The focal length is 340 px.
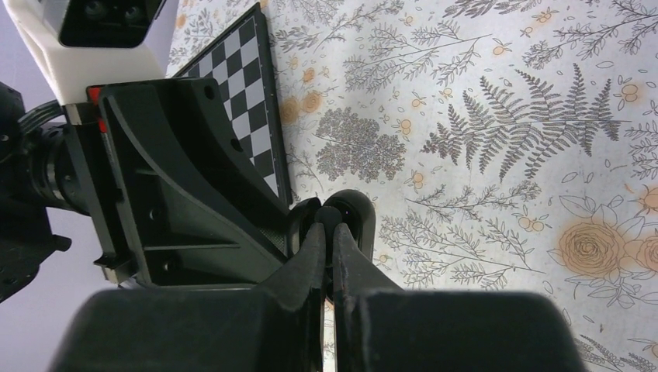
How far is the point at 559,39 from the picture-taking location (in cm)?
28.2

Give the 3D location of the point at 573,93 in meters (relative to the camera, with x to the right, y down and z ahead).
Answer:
(0.198, -0.079, 0.273)

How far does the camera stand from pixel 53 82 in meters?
0.143

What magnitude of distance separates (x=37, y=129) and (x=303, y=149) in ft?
0.930

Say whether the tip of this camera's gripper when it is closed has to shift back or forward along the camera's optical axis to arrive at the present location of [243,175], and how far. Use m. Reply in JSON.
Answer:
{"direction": "forward", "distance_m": 0.032}

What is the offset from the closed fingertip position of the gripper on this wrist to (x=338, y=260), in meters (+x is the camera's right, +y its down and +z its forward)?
(0.003, 0.003, -0.050)

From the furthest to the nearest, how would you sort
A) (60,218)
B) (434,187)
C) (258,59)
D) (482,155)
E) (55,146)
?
(60,218) > (258,59) > (434,187) > (482,155) > (55,146)

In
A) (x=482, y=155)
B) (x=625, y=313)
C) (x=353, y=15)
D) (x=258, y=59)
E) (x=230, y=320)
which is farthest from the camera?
(x=258, y=59)

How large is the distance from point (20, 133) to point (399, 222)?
0.303m

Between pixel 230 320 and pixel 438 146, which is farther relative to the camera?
pixel 438 146

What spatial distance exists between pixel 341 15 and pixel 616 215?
0.362m

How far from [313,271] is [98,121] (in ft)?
0.427

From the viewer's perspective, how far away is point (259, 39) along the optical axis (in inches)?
19.14

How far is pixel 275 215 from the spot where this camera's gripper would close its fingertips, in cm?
4.3

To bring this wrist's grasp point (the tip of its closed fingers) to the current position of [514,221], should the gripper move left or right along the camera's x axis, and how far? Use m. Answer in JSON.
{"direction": "right", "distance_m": 0.159}

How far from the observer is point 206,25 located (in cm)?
61.5

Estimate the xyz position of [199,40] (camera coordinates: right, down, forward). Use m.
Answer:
(-0.247, -0.279, 0.623)

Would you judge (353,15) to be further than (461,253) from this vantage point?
Yes

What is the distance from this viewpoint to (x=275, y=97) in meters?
0.471

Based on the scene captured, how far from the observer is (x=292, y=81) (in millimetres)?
467

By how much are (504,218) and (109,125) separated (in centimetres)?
29.6

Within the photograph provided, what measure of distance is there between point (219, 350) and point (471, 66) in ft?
1.163

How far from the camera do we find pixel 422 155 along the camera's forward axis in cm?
34.5

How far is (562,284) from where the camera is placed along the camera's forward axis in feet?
0.872

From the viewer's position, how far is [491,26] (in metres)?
0.316

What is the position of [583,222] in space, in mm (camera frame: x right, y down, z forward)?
(198, 25, 262)
